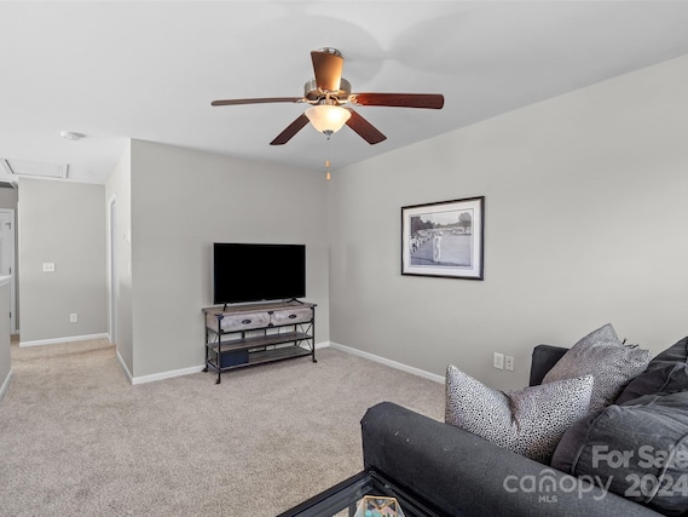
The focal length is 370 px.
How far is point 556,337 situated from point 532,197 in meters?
1.06

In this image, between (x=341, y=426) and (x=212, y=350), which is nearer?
(x=341, y=426)

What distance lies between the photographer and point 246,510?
6.03 ft

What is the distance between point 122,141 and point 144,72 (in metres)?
1.54

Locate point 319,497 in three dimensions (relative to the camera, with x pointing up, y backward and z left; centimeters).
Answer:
(-73, -114, 8)

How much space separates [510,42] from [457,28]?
359 mm

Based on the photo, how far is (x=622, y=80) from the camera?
249 cm

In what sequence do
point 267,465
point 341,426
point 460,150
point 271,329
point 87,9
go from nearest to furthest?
1. point 87,9
2. point 267,465
3. point 341,426
4. point 460,150
5. point 271,329

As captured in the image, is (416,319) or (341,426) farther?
(416,319)

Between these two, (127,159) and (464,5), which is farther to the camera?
(127,159)

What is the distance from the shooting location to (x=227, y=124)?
3.17 m

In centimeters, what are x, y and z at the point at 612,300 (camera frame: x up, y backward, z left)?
(-28, -255, -177)

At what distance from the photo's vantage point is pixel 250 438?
8.34 ft

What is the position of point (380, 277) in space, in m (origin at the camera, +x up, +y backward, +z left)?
(-0.22, -4.30, -0.41)

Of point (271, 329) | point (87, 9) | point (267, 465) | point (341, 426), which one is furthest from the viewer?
point (271, 329)

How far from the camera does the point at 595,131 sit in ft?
8.58

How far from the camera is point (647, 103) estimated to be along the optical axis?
7.87 ft

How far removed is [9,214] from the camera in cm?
547

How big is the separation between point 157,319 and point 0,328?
129 centimetres

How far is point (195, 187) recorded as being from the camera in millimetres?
3961

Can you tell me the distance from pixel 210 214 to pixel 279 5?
8.92 ft

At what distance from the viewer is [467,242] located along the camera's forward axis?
3.39m

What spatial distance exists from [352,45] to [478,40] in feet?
2.23
